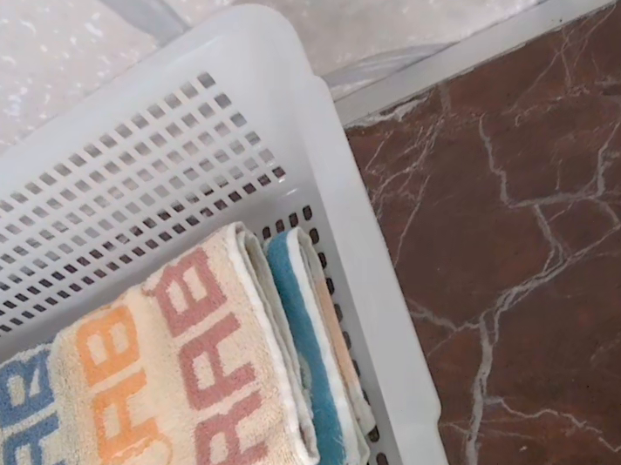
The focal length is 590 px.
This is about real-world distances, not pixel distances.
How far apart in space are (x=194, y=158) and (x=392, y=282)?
0.557ft

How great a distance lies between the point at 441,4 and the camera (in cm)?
35.4

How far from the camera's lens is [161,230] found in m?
0.372

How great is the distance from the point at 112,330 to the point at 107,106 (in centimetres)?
11.9

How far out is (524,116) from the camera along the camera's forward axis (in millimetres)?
320

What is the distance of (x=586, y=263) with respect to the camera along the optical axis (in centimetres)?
27.9

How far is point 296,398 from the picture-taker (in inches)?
11.07

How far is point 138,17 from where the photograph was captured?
0.332 meters

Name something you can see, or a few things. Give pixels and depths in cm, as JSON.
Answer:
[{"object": "white basket", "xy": [57, 189], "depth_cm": 33.9}]

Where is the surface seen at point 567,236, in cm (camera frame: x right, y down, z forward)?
(13.0, 0.3, 28.8)

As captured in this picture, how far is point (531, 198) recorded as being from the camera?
302 millimetres

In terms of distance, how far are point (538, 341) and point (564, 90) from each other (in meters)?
0.130

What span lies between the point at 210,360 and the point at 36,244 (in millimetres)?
136

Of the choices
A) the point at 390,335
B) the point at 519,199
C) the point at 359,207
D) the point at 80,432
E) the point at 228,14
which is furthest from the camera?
the point at 80,432

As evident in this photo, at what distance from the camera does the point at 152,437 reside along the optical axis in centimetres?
31.4

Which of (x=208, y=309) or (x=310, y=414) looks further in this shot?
(x=208, y=309)

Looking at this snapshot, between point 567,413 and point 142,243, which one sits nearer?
point 567,413

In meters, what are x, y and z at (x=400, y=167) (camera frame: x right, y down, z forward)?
(0.054, -0.034, 0.344)
